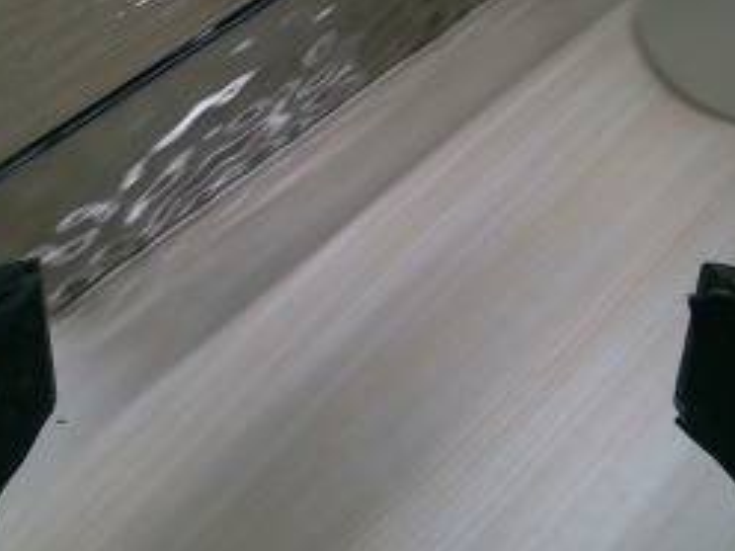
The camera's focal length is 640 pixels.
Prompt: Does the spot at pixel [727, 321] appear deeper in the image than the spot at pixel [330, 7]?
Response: no

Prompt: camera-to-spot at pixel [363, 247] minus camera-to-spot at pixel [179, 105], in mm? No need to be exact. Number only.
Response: 60

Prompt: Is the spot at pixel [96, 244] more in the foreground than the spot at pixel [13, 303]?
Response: no

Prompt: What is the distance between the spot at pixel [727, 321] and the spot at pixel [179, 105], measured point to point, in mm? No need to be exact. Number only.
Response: 120

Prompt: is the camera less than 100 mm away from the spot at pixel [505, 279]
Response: no

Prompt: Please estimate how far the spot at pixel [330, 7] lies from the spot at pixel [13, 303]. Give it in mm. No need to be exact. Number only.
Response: 120

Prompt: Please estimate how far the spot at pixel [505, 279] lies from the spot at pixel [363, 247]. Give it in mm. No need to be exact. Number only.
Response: 47

